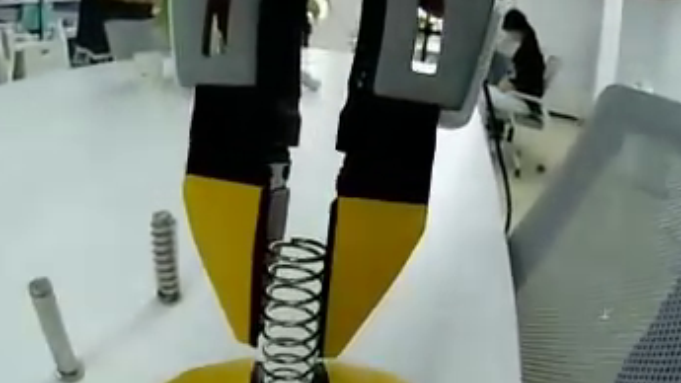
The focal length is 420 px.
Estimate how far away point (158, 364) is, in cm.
18.7
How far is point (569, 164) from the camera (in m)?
0.303
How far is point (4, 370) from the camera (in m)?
0.159
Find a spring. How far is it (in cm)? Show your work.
Pixel: (291, 318)
Edge pixels: (264, 322), (321, 326)
Size in the image = sqrt((321 - 264)^2 + (326 - 322)^2) = 57 px
Actual size ≈ 1.5 cm
Depth = focal length * actual size / size in the image = 420 * 1.5 / 57 = 11.1 cm
